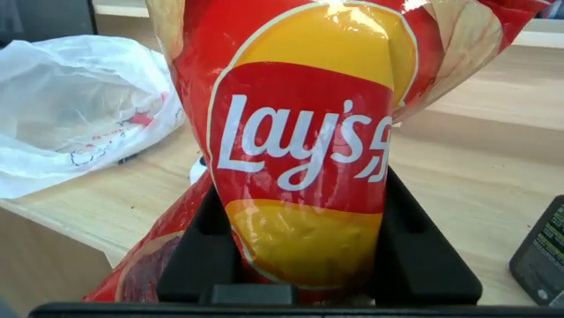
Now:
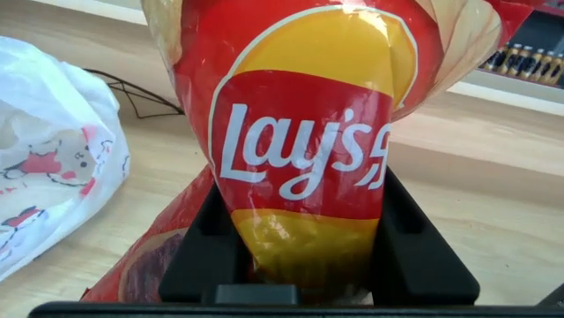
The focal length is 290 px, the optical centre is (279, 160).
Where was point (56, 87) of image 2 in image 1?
[147, 67]
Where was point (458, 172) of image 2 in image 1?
[521, 139]
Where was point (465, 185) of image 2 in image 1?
[523, 150]
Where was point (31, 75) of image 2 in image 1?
[135, 61]
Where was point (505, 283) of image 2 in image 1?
[510, 239]
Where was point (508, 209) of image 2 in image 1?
out of view
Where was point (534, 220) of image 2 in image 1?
out of view
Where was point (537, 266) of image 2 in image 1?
out of view
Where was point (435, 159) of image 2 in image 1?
[494, 126]
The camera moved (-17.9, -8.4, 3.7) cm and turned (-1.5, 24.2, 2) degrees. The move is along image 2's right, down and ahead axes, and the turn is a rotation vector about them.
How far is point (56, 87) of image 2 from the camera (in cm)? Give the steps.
Match in image 1: (147, 67)
Lens distortion: small
Corrected for the turn = (147, 67) rotated by (1.5, -24.2, -2) degrees = (-59, 30)
Disparity in x = -59 − 56 = -115 px
Pixels from centre = -59 − 279 = -338 px
Depth = (focal length × move right − pixels from centre × move ahead) / disparity = (290 × (-17.9) − (-338) × 3.7) / (-115) = (-5191 − (-1250.6)) / (-115) = -3940.4 / (-115) = 34.3 cm
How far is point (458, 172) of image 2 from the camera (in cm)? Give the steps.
Match in image 1: (521, 139)
Lens distortion: small
Corrected for the turn = (521, 139) rotated by (1.5, -24.2, -2) degrees = (360, 131)
Disparity in x = 360 − 458 = -98 px
Pixels from centre = 360 − 279 = 81 px
Depth = (focal length × move right − pixels from centre × move ahead) / disparity = (290 × (-17.9) − 81 × 3.7) / (-98) = (-5191 − 299.7) / (-98) = -5490.7 / (-98) = 56.0 cm
